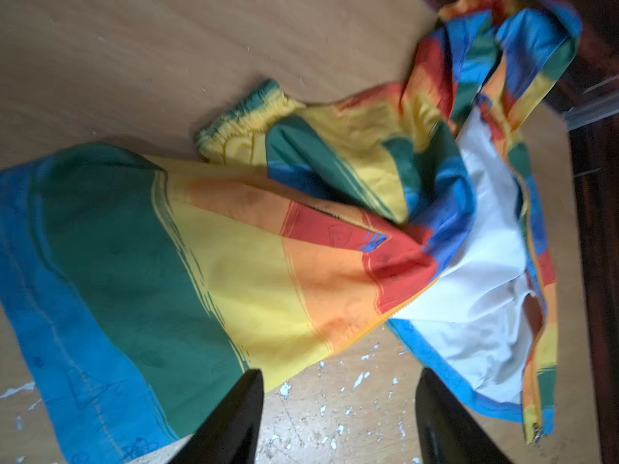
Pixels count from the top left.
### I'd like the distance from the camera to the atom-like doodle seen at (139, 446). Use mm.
Close to 164 millimetres.

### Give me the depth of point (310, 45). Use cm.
Point (310, 45) sits about 27.0 centimetres away.

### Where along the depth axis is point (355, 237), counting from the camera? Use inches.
It's 7.3 inches away.

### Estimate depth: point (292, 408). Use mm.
I'd say 213 millimetres.

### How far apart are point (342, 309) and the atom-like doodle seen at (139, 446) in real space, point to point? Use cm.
Just about 14.4 centimetres.

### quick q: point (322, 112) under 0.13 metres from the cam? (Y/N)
N.

